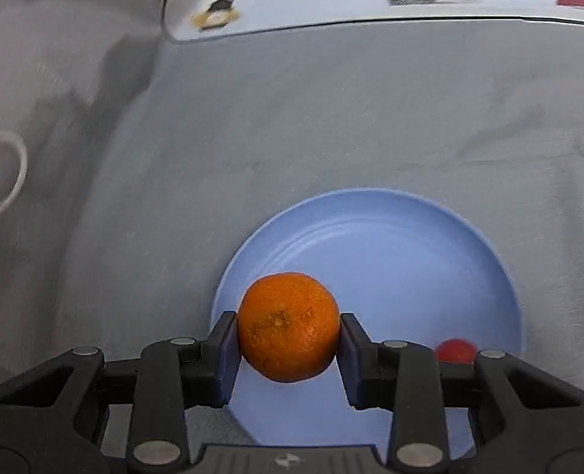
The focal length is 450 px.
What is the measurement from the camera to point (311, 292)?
140mm

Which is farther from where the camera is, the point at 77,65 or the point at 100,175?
the point at 100,175

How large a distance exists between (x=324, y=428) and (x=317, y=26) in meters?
0.418

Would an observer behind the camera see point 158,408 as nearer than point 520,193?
Yes

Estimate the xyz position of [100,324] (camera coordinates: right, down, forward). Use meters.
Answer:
(-0.137, 0.063, 0.295)

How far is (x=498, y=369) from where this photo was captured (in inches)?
3.47

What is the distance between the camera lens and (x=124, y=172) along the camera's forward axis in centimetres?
37.1

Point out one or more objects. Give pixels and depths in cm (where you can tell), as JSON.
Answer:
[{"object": "orange", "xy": [289, 327], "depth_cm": 13.0}, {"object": "blue plate", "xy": [424, 246], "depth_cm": 31.2}, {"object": "white cable", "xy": [23, 166]}, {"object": "grey bed cover", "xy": [364, 125], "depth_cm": 38.9}, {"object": "small red fruit", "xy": [456, 349], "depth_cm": 25.8}]

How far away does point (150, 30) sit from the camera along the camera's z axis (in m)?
0.381

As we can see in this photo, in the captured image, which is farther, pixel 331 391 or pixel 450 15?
pixel 450 15

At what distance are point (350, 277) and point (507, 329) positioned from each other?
11.5cm

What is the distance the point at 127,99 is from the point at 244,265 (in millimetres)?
216

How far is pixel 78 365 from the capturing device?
88mm

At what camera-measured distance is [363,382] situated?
99 mm

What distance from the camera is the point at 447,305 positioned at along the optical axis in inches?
11.41

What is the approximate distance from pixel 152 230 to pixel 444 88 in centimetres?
30.2

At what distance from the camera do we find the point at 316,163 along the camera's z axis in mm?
370

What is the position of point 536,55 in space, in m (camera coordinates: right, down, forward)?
(0.275, -0.200, 0.416)
